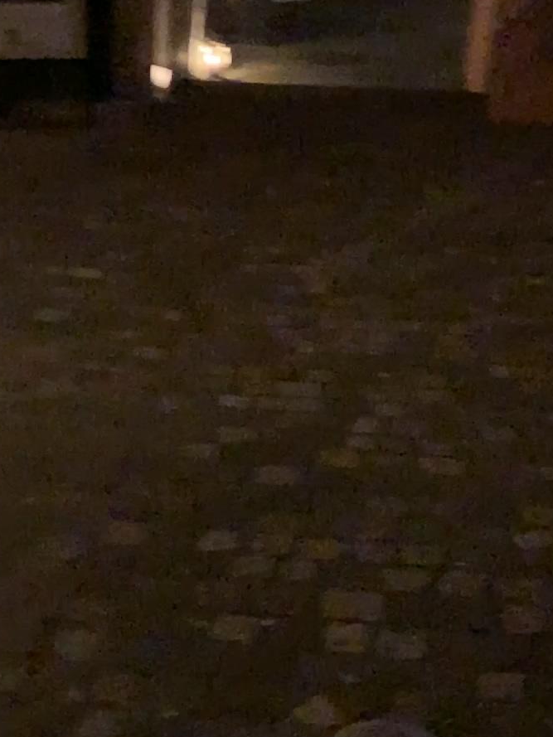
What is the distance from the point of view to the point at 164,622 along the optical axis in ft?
7.65

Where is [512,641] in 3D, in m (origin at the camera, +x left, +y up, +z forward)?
(-0.41, -0.48, 2.32)

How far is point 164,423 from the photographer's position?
317 cm

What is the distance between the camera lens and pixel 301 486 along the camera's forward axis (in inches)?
114

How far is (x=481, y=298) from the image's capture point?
4.11m

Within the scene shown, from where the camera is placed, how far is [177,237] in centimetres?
437

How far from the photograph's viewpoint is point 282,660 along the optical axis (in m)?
2.25

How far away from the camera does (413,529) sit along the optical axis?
2.71m

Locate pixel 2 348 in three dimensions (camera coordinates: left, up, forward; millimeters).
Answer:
(723, 52, 3464)

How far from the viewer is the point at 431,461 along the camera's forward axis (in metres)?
3.03

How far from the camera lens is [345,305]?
3.99 meters

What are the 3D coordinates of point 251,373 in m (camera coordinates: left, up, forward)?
(0.07, -0.01, 3.50)
